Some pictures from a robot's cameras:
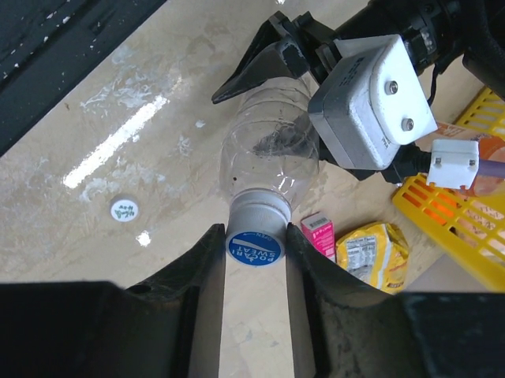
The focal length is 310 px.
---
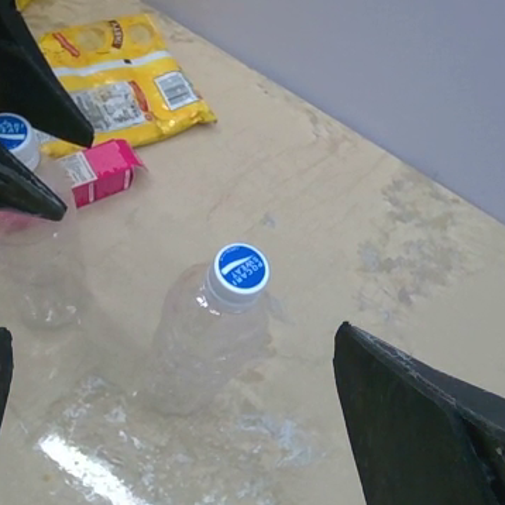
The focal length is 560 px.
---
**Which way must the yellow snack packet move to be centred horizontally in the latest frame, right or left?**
Right

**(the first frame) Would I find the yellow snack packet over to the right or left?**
Right

